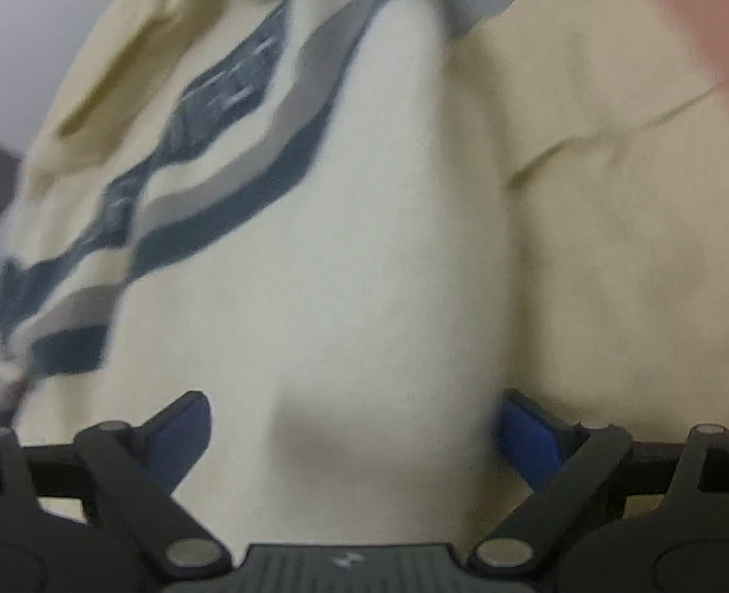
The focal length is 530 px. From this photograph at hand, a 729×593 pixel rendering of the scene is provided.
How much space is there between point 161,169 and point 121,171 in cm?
11.2

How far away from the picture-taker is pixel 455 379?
138 millimetres

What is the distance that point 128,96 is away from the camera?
0.43 m

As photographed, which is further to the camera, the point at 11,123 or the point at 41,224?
the point at 11,123

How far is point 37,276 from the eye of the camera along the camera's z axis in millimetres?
421

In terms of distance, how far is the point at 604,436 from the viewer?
89 mm

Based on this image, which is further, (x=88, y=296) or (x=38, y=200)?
(x=38, y=200)

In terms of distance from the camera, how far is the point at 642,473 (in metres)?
0.08

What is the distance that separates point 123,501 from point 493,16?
0.26m

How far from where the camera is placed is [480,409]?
0.14 metres

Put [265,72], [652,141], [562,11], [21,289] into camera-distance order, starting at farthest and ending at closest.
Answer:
[21,289]
[265,72]
[562,11]
[652,141]

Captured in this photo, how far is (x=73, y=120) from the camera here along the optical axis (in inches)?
16.58

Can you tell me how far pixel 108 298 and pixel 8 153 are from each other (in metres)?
1.35

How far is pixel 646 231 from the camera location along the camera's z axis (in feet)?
0.52

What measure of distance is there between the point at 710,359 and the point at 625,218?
0.187ft

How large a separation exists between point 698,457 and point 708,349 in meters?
0.07

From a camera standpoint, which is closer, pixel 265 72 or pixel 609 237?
pixel 609 237

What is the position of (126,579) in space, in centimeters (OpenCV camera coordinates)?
(-2.7, 3.3, 5.0)

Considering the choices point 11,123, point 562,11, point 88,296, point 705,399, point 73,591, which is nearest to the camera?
point 73,591

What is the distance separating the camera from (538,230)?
18.3 centimetres

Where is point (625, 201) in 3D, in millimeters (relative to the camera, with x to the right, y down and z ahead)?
(90, -32, 165)

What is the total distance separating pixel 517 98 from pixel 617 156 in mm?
58

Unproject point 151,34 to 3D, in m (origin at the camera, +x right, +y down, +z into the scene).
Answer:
(-0.186, -0.228, 0.397)
